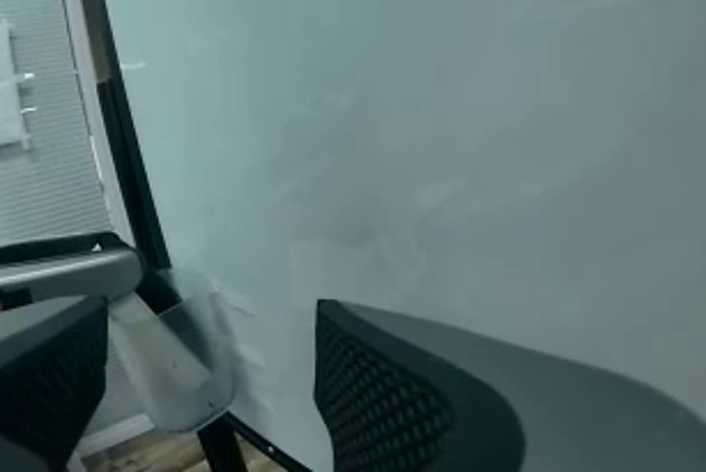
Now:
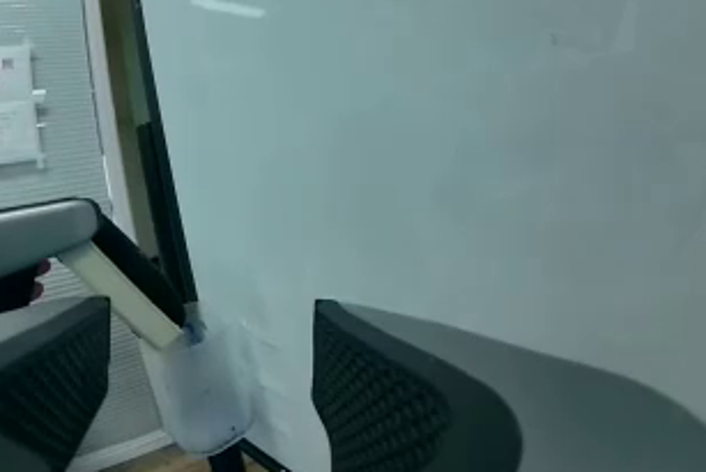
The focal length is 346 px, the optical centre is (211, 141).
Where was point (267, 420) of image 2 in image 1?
[249, 394]
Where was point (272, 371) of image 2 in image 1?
[250, 342]
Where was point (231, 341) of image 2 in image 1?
[203, 310]
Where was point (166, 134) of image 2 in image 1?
[130, 93]
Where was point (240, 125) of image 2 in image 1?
[197, 70]
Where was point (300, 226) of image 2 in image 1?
[263, 176]
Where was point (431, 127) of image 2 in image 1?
[400, 39]
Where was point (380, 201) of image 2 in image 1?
[348, 136]
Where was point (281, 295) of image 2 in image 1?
[251, 257]
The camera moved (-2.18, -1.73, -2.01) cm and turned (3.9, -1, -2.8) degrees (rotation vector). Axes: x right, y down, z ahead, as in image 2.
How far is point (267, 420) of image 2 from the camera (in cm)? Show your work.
In image 1: (249, 394)
Lens distortion: too large to triangulate
Estimated depth ≈ 22.8 cm
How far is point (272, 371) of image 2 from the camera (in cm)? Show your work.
In image 1: (250, 342)
Lens distortion: too large to triangulate
Estimated depth ≈ 21.9 cm
